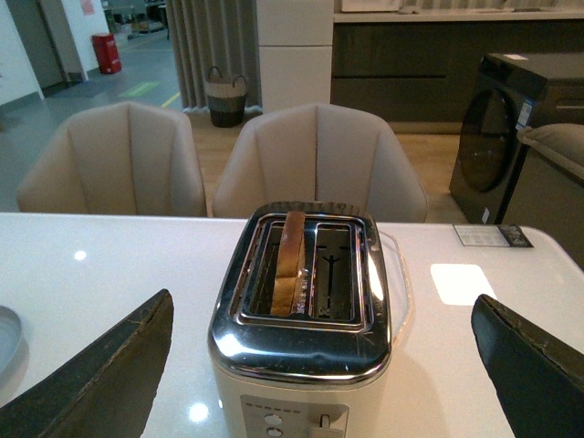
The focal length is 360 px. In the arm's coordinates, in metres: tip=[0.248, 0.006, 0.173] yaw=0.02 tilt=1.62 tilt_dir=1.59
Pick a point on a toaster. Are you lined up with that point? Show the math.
Toaster: at (306, 338)
Where the gripper would land if lowered vertically: below the picture
Error right in the picture ≈ 0.000 m
Error up in the picture ≈ 0.138 m
Picture right, in the arm's axes = (cos(yaw), sin(yaw)) = (cos(0.02), sin(0.02)) = (1.000, 0.020)
Picture up, in the arm's axes = (-sin(yaw), cos(yaw)) = (-0.020, 1.000)
Move = error right × picture right + error up × picture up = 0.000 × (1.000, 0.020) + 0.138 × (-0.020, 1.000) = (-0.003, 0.138) m
Target = tip + move = (0.248, 0.006) + (-0.003, 0.138) = (0.245, 0.144) m
Distance to move = √((-0.003)² + 0.138²) = 0.138 m
Lined up (within 0.02 m)? 0.138 ≥ 0.02, so no
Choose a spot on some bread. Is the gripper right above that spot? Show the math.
Bread: at (290, 260)
Where the gripper would land if lowered vertically: below the picture
Error right in the picture ≈ -0.013 m
Error up in the picture ≈ 0.200 m
Picture right, in the arm's axes = (cos(yaw), sin(yaw)) = (cos(0.02), sin(0.02)) = (1.000, 0.020)
Picture up, in the arm's axes = (-sin(yaw), cos(yaw)) = (-0.020, 1.000)
Move = error right × picture right + error up × picture up = -0.013 × (1.000, 0.020) + 0.200 × (-0.020, 1.000) = (-0.017, 0.200) m
Target = tip + move = (0.248, 0.006) + (-0.017, 0.200) = (0.231, 0.206) m
Distance to move = √((-0.017)² + 0.200²) = 0.201 m
Lined up (within 0.02 m)? 0.201 ≥ 0.02, so no
